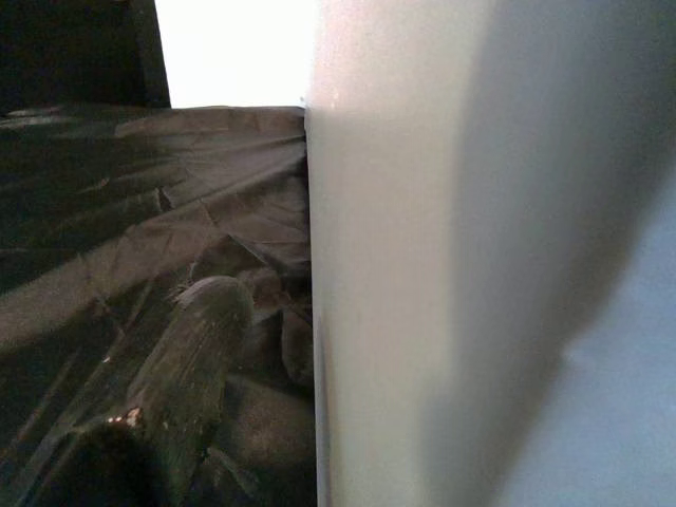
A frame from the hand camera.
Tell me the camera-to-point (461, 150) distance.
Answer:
approximately 6.9 cm
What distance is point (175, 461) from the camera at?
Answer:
approximately 6.4 cm
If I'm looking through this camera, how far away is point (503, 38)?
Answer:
approximately 6.0 cm
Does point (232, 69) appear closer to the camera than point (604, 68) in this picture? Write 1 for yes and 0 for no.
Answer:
0
